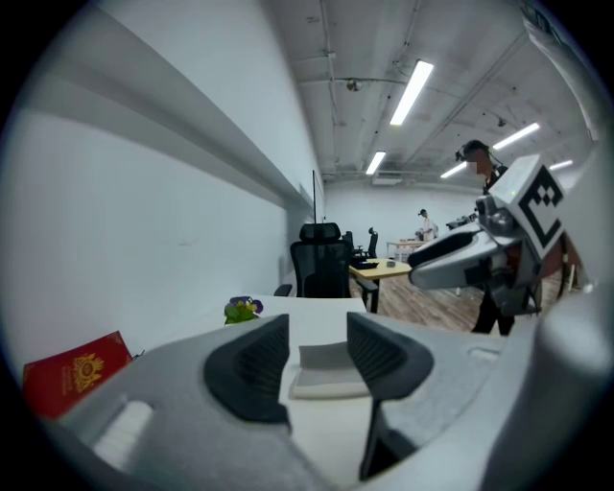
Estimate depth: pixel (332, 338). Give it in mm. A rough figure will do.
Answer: Estimated at 369mm.
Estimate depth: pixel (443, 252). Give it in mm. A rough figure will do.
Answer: Estimated at 165mm.
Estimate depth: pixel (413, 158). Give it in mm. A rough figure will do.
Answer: Estimated at 3041mm.
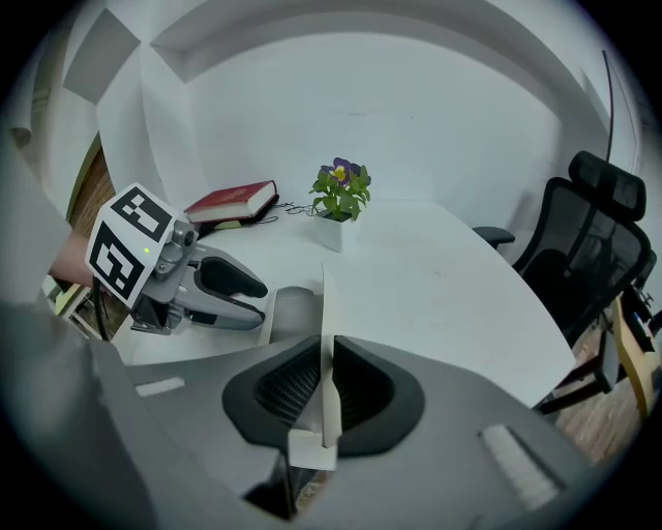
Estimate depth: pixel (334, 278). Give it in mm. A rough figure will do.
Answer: Estimated at 241mm.
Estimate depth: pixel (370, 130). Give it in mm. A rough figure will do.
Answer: Estimated at 377mm.
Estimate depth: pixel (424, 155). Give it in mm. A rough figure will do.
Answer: Estimated at 401mm.
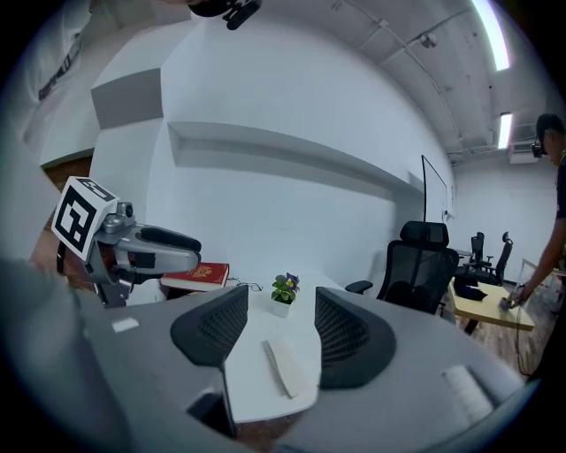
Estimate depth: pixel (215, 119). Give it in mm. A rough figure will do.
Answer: Estimated at 420mm.
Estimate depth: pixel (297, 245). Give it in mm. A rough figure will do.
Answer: Estimated at 741mm.
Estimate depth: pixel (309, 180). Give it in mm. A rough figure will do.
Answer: Estimated at 724mm.
